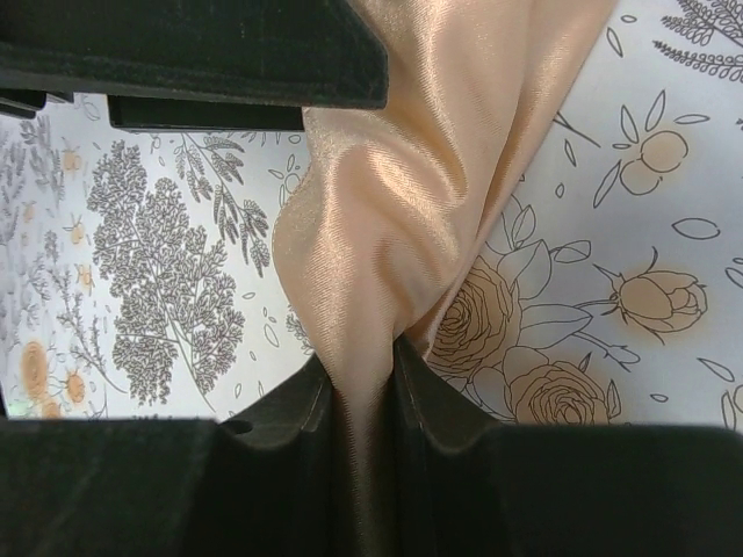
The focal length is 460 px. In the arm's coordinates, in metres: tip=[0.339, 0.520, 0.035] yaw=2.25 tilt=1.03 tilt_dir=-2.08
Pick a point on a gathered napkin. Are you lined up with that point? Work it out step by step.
Gathered napkin: pixel (380, 234)
Where the gripper would land, going straight down: (386, 340)
Error right in the image ≈ 0.022 m
Error up in the image ≈ 0.029 m
Image right, in the arm's axes = (cos(yaw), sin(yaw)) = (cos(2.25), sin(2.25)) = (-0.628, 0.778)
Image up, in the arm's axes = (-sin(yaw), cos(yaw)) = (-0.778, -0.628)
Move = error right × image right + error up × image up = 0.022 × (-0.628, 0.778) + 0.029 × (-0.778, -0.628) = (-0.036, -0.001) m
New position = tip + move = (0.339, 0.520) + (-0.036, -0.001) = (0.303, 0.519) m
Distance to move = √((-0.036)² + (-0.001)²) = 0.036 m
Lined up (within 0.02 m)? 0.036 ≥ 0.02, so no
